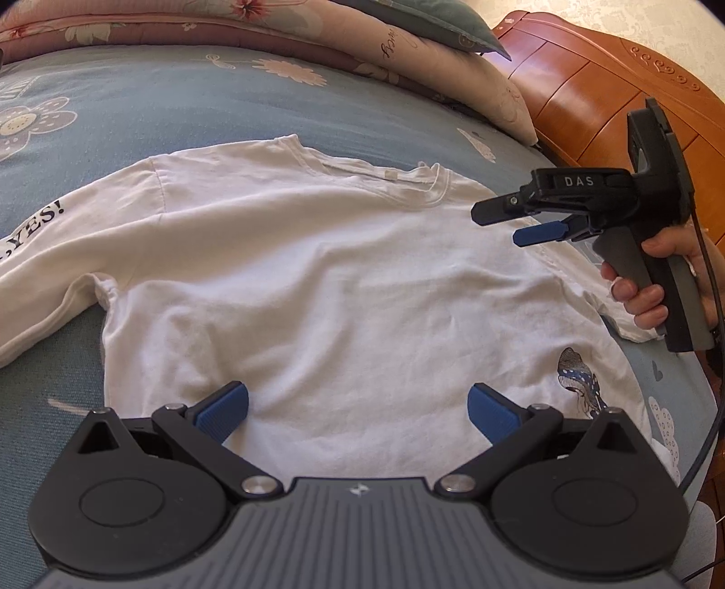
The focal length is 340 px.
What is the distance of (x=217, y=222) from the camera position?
0.184 meters

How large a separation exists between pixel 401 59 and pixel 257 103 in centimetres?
50.2

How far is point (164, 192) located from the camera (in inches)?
7.52

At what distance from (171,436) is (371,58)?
0.841 metres

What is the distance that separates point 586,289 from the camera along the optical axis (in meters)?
0.333

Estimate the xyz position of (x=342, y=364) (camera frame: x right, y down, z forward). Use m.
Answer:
(-0.009, 0.031, 0.175)

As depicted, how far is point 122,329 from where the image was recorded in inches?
4.86

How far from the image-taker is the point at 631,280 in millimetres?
191

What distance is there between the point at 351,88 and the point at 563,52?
105.3 centimetres

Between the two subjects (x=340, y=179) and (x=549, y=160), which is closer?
(x=340, y=179)

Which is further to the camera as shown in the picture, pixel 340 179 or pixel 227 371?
pixel 340 179

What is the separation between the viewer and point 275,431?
138mm

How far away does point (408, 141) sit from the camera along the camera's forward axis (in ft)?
1.456

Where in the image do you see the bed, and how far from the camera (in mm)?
(190, 104), 296 mm

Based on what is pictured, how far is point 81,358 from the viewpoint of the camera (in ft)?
0.382

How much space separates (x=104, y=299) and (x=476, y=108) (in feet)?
3.231

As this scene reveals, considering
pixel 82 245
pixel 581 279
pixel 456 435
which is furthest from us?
pixel 581 279

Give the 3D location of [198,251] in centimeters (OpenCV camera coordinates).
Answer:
(-9.0, -3.1, 17.2)
